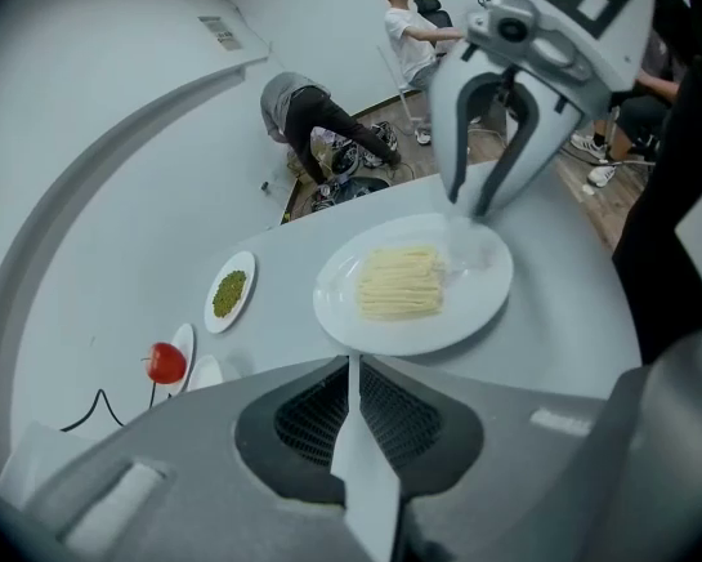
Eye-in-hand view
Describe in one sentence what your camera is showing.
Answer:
A gripper holding a white utensil is over a pale table set with a large oval plate of pale yellow strips, a smaller dish of green bits and a red fruit, with another robot gripper above the plate and people in the background.
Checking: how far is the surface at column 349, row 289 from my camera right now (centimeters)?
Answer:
20.0
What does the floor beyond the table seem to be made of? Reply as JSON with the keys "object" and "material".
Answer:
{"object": "floor", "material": "wood"}
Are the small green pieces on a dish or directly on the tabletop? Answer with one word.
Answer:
Dish
